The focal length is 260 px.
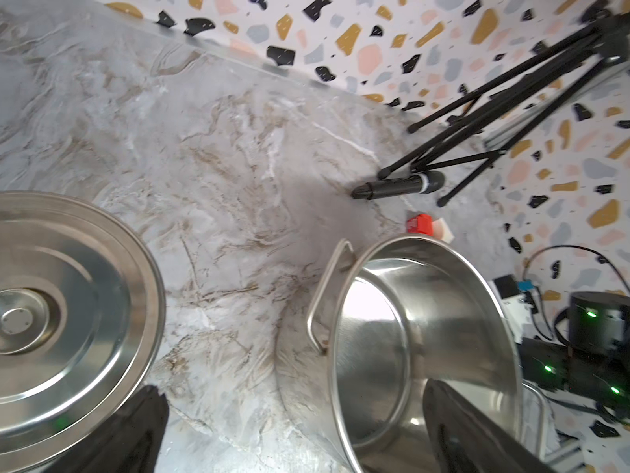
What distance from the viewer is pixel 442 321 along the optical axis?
0.398m

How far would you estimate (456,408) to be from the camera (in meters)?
0.079

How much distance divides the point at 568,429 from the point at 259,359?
0.778 metres

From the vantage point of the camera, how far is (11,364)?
239 millimetres

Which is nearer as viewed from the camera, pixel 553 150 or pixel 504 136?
pixel 553 150

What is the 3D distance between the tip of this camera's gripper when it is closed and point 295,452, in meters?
0.332

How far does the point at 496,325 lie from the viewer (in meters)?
0.339

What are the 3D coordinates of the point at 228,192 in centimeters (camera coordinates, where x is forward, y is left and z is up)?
(39.7, 13.3, 6.2)

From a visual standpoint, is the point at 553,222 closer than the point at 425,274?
No

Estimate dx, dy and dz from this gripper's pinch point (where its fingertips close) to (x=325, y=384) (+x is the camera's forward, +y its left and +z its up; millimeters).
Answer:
(131, -15, -65)

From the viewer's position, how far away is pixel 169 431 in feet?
0.936

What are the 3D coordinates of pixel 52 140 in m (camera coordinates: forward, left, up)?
(0.307, 0.326, 0.112)

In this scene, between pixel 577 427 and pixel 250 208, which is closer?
pixel 250 208

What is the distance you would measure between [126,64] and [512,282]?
0.643 metres

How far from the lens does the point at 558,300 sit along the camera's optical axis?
68.4 centimetres

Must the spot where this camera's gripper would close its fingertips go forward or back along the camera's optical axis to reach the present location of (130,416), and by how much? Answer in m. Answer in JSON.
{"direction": "back", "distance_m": 0.023}

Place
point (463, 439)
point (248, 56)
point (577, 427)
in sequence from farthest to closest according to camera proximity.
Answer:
point (577, 427)
point (248, 56)
point (463, 439)

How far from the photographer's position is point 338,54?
20.91 inches

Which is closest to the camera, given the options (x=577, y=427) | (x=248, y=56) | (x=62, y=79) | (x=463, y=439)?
(x=463, y=439)

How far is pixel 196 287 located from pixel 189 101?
0.273m

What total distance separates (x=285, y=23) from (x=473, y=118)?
0.344 metres

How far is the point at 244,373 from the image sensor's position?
0.340m

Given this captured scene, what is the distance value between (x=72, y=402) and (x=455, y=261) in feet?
1.481

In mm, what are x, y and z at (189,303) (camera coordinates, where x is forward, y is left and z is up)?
(331, 164, -82)

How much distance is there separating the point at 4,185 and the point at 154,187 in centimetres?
15.0

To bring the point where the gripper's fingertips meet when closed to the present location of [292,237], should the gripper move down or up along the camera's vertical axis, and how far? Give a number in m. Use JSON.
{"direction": "up", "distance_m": 0.051}

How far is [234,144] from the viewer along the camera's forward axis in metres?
0.422
